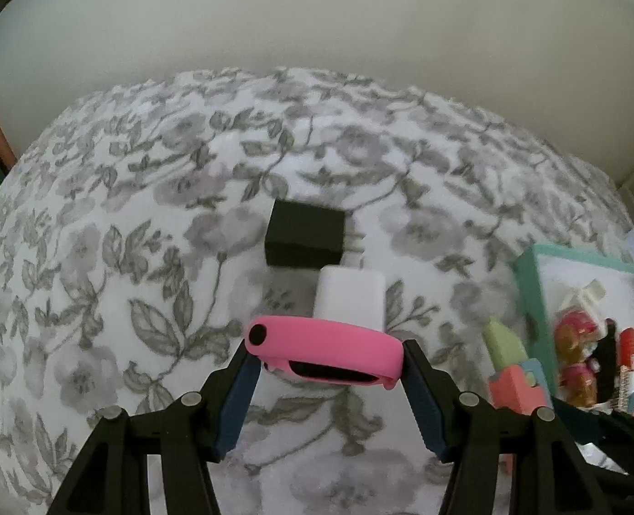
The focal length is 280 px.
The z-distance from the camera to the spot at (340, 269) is 170 mm.
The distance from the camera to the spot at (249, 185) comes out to 237 mm.
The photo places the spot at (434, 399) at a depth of 78 mm.
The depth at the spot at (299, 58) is 381 mm.
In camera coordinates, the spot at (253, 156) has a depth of 258 mm.
